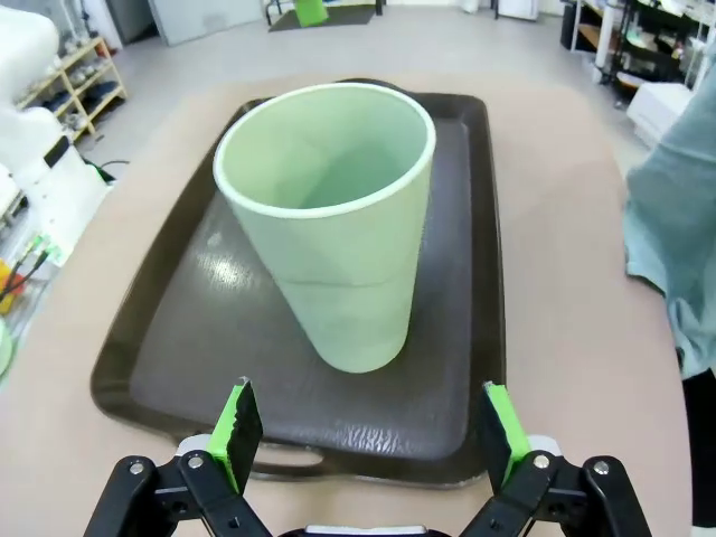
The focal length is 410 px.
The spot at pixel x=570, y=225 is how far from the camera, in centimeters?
31.5 centimeters
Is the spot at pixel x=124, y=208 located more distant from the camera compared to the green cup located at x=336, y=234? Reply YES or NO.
YES
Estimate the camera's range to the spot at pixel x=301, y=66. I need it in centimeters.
245.9 centimeters
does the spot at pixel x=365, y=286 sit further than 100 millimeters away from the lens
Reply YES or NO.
YES
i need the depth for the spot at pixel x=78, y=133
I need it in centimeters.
229.5 centimeters
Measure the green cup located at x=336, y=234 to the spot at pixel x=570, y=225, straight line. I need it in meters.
0.260 meters
